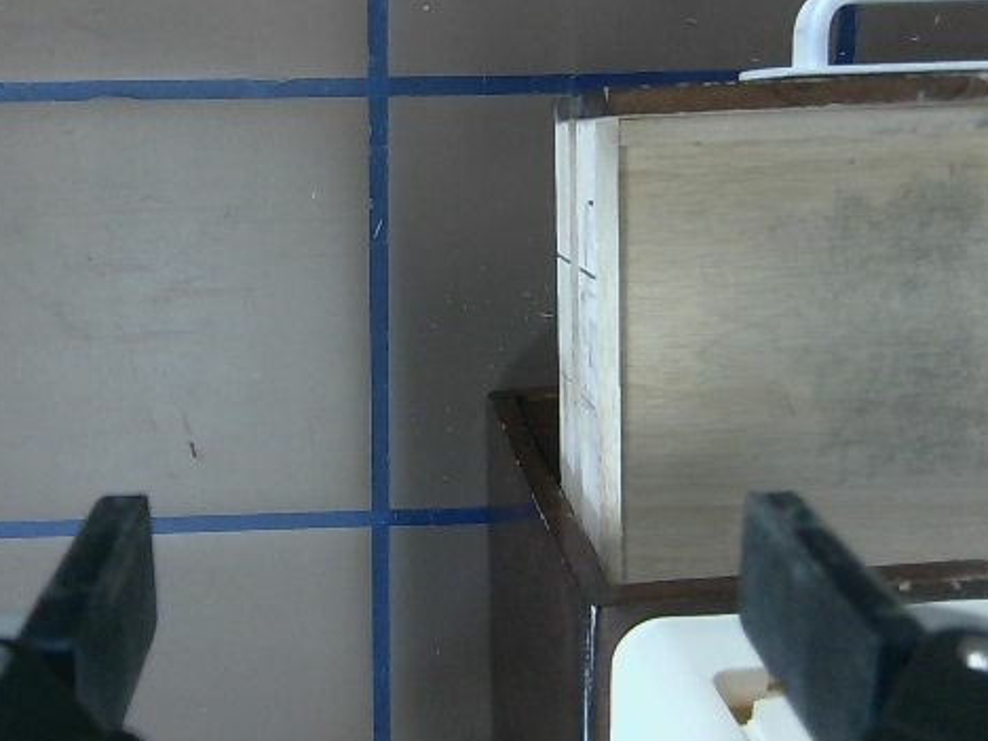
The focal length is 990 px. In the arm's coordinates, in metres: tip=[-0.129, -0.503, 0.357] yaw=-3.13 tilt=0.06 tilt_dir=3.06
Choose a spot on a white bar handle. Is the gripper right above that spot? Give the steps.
White bar handle: pixel (811, 53)
Going straight down, the gripper lands at: (373, 193)
Offset right in the image ≈ 0.152 m
Offset up in the image ≈ 0.068 m
Image right, in the arm's axes = (cos(yaw), sin(yaw)) = (cos(-3.13), sin(-3.13)) = (-1.000, -0.012)
Image up, in the arm's axes = (-sin(yaw), cos(yaw)) = (0.012, -1.000)
Move = offset right × image right + offset up × image up = 0.152 × (-1.000, -0.012) + 0.068 × (0.012, -1.000) = (-0.151, -0.070) m
Target = tip + move = (-0.129, -0.503) + (-0.151, -0.070) = (-0.280, -0.573) m
Distance to move = √((-0.151)² + (-0.070)²) = 0.166 m
Lined up (within 0.02 m)? 0.166 ≥ 0.02, so no
